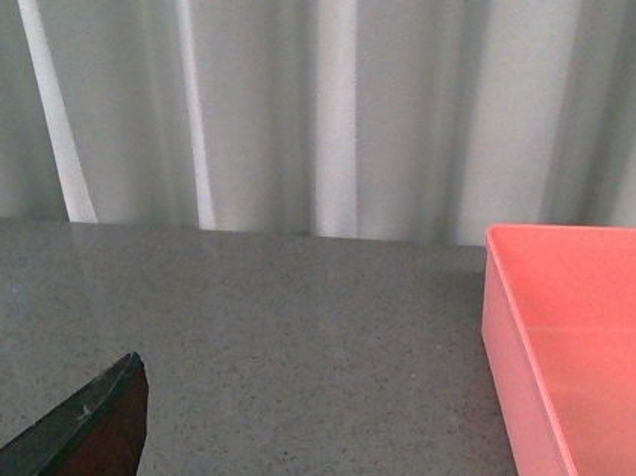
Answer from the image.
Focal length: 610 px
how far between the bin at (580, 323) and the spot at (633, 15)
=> 0.296 m
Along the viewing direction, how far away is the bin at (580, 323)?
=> 0.537 m
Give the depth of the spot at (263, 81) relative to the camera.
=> 0.630 m
